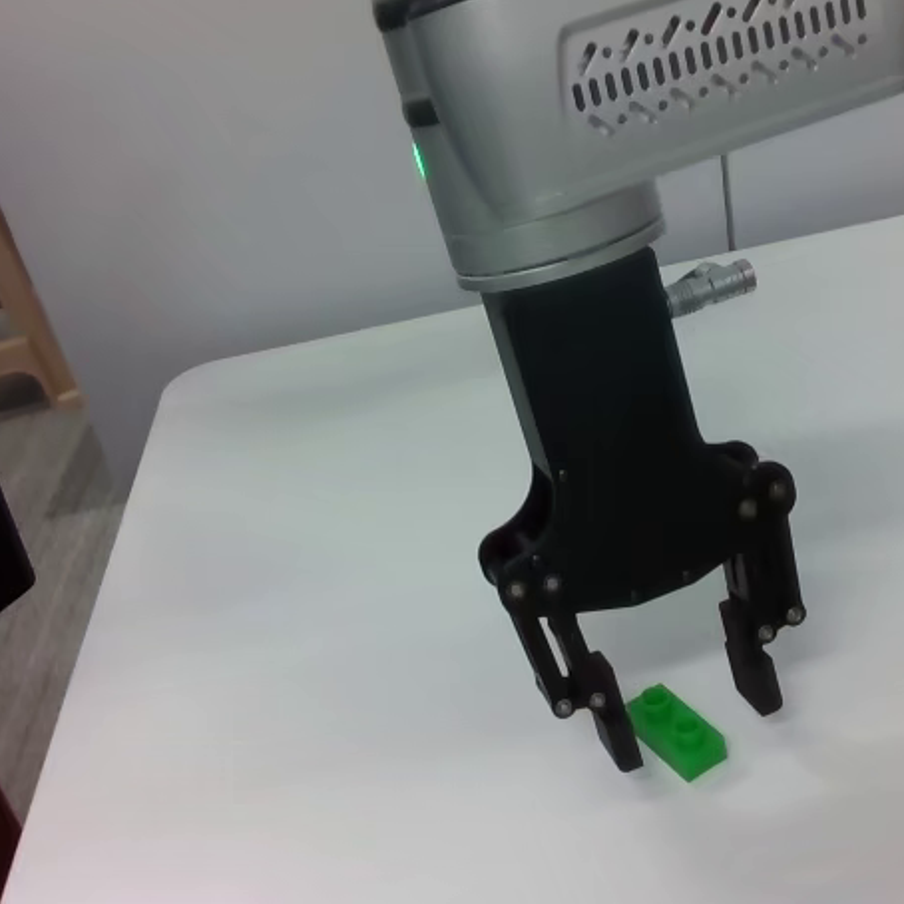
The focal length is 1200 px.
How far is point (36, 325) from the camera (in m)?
2.256
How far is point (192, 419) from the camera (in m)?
0.613
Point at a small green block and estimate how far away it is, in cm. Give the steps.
Pixel: (670, 725)
Endpoints: (639, 695), (712, 768)
Size in pixels = sqrt((712 - 639)^2 + (768 - 695)^2) = 103 px
Actual size ≈ 3.4 cm
Distance from the camera = focal length * actual size / size in pixels = 1200 * 3.4 / 103 = 39.6 cm
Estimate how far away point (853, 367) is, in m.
0.537
